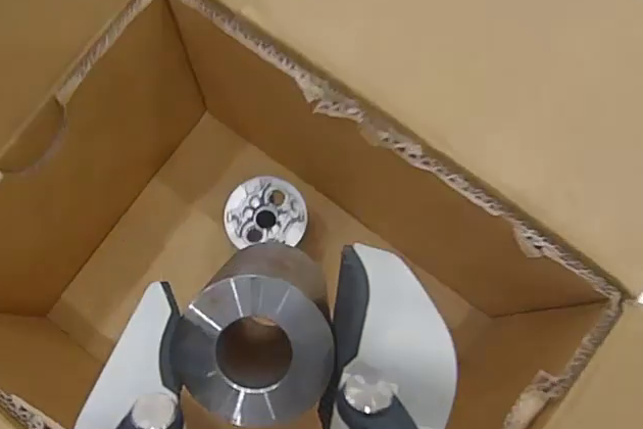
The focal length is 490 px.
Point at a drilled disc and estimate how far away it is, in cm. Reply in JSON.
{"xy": [265, 219], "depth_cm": 35.6}
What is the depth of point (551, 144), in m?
0.235
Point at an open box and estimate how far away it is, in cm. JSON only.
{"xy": [411, 30], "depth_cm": 24.4}
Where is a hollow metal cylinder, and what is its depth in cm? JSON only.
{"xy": [254, 353], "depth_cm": 11.3}
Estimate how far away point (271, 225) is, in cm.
35.5
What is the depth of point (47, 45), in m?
0.249
